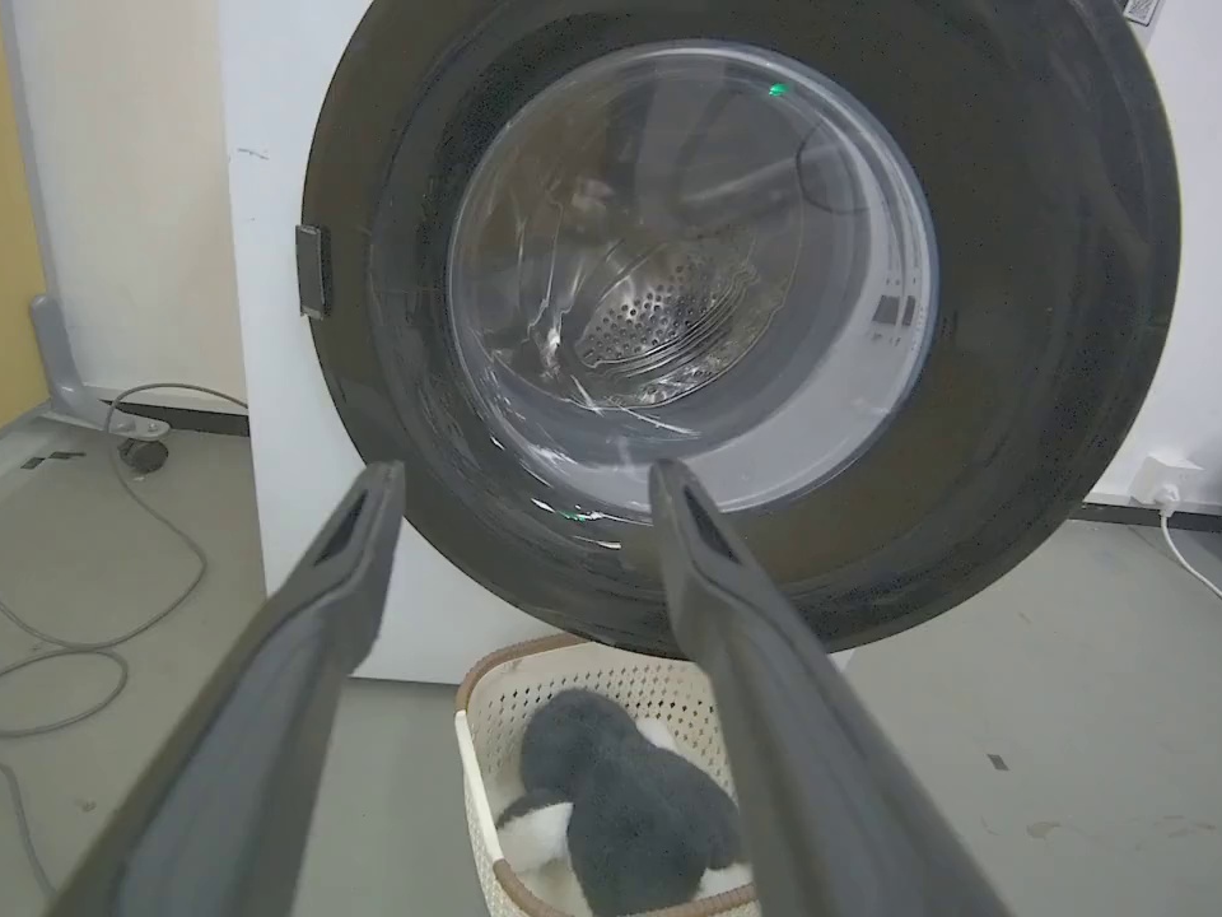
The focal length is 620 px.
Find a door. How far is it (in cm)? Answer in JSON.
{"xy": [1053, 317], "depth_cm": 32.4}
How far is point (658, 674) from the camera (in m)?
0.633
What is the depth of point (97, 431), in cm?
103.1
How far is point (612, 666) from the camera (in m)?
0.617
